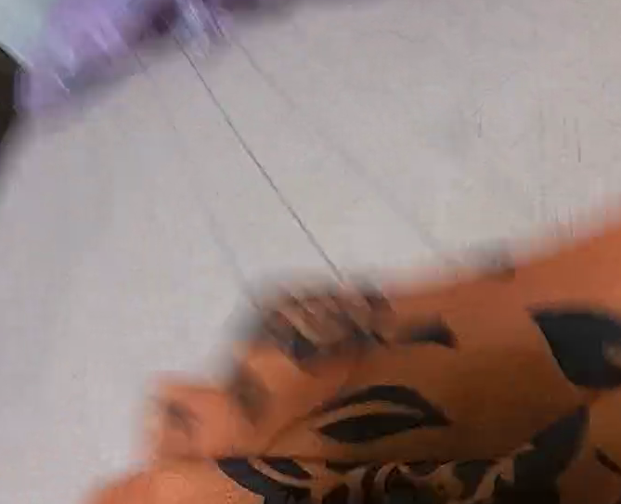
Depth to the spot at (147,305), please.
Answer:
The spot at (147,305) sits about 283 mm away.
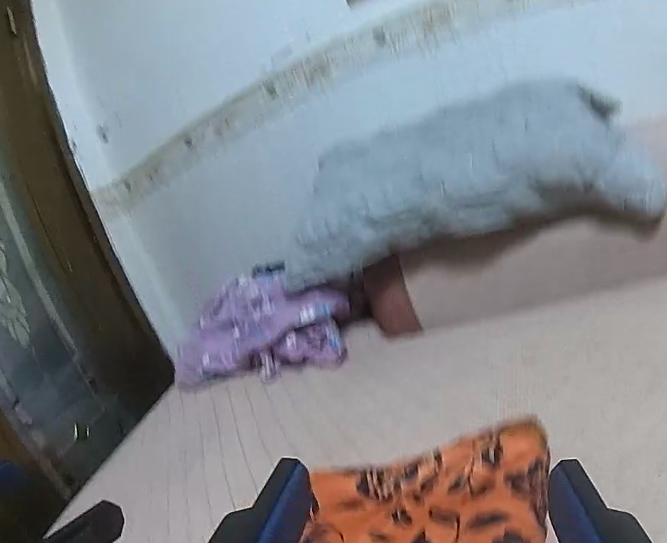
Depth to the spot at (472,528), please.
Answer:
The spot at (472,528) sits about 291 mm away.
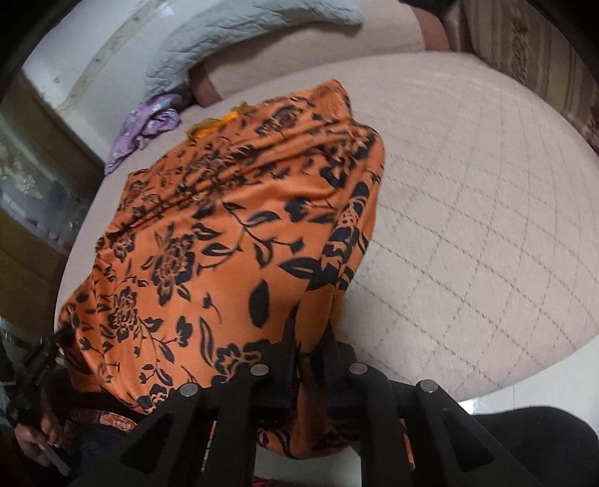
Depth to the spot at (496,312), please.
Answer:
The spot at (496,312) sits about 115 mm away.
